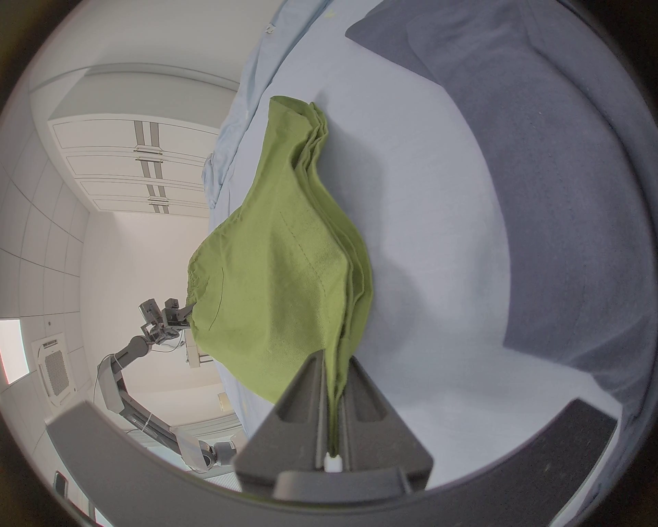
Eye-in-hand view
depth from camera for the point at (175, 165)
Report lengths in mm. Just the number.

1070

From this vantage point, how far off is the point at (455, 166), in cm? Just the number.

6.1

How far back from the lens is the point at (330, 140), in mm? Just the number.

120

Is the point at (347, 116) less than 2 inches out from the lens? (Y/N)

N.

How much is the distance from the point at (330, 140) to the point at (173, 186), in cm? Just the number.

204.3

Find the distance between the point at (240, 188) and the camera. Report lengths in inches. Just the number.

13.2

